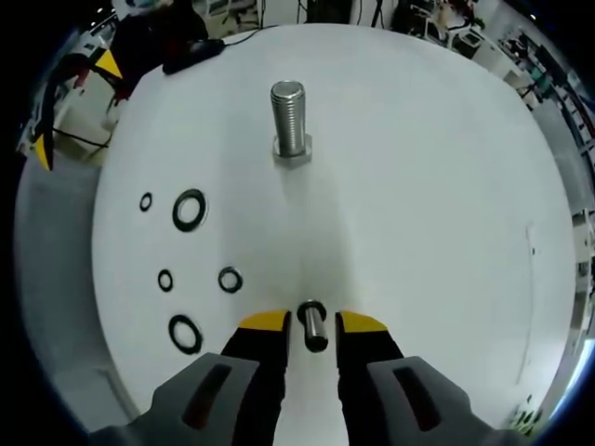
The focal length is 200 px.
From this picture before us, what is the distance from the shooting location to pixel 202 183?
5.75 inches

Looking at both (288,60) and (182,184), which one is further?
(288,60)

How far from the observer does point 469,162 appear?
15.4 cm

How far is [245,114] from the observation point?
16.1 cm

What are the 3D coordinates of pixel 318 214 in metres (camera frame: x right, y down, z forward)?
(0.010, -0.009, 0.141)

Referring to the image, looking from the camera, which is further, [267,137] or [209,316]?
[267,137]

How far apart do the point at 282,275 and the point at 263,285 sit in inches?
0.59

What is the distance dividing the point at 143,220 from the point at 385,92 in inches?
11.16

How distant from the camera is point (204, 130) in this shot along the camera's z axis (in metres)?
0.158

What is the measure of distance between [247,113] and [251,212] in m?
0.101

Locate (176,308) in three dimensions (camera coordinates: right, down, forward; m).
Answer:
(-0.103, 0.066, 0.125)

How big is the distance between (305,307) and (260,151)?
0.124 metres

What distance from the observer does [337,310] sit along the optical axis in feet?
0.414

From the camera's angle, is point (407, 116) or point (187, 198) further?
point (407, 116)

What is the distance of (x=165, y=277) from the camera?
130 millimetres

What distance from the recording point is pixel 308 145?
0.448 ft

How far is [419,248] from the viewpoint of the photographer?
0.135 m
